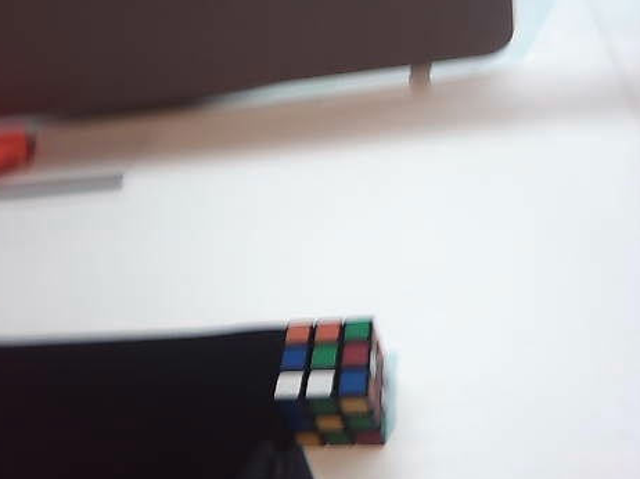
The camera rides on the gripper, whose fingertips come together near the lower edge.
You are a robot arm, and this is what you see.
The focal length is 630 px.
From the tips of the fingers, how far forward along the approach axis is the cube near column 333, row 380? Answer in a sentence.
Along the tool axis, the cube near column 333, row 380 sits beyond the tool tip by 8 inches.
